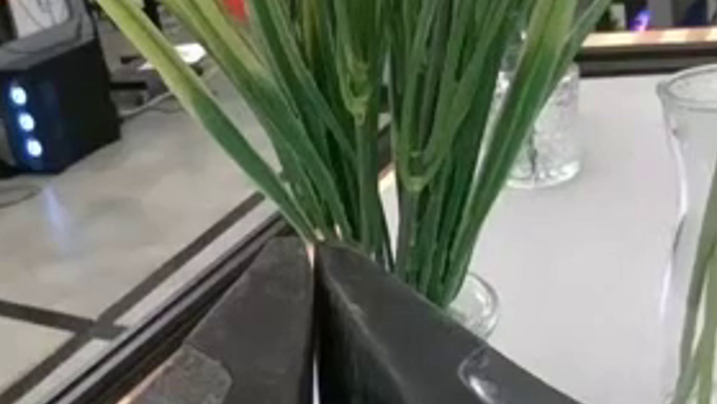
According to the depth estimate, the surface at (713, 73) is 1.1 feet from the camera.
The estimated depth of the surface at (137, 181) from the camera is 10.9 feet.
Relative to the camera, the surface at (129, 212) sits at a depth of 9.9 feet.
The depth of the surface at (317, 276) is 0.3 feet.
